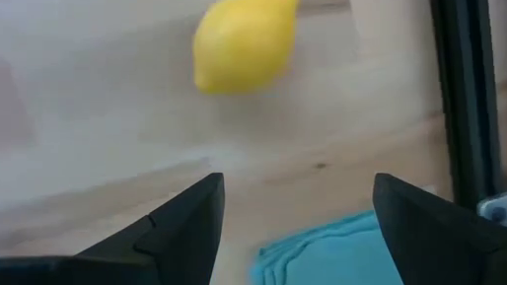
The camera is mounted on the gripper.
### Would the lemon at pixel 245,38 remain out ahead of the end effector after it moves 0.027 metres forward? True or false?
True.

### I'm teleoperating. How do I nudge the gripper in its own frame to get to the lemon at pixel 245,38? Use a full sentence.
Measured from the fingertips in gripper coordinates, the lemon at pixel 245,38 lies 2.5 centimetres to the left, 4.5 centimetres up and 5.2 centimetres forward.

